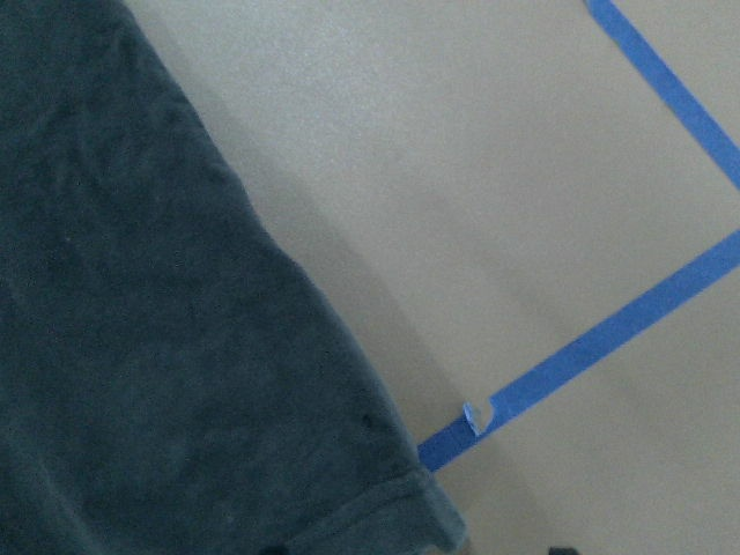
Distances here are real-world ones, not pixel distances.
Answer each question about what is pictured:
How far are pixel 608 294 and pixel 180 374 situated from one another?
151 millimetres

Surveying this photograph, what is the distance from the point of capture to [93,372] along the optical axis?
0.617 ft

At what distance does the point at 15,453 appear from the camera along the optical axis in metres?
0.183

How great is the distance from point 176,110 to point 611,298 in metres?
0.173

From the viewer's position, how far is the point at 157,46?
217 millimetres

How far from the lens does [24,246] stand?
7.83 inches

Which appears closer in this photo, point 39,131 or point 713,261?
point 713,261

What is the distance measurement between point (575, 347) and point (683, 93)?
105mm

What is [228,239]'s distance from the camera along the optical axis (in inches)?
7.54

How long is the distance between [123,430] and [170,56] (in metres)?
0.146

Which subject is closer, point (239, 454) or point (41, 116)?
point (239, 454)

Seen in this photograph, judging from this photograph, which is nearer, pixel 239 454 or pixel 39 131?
pixel 239 454

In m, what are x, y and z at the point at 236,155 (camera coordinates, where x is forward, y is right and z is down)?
(0.205, -0.052, -0.046)

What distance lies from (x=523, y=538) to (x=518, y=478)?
0.018 m

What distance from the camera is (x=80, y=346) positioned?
0.190 m

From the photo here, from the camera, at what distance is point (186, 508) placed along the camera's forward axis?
0.578 ft

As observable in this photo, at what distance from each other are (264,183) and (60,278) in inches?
3.22

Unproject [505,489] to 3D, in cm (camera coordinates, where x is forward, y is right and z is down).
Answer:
(17.6, 4.4, 7.0)

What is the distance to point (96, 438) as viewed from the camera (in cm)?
18.3

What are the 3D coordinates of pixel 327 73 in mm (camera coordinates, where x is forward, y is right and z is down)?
(210, -17, -79)

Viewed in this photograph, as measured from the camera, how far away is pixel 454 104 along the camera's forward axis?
0.667 ft
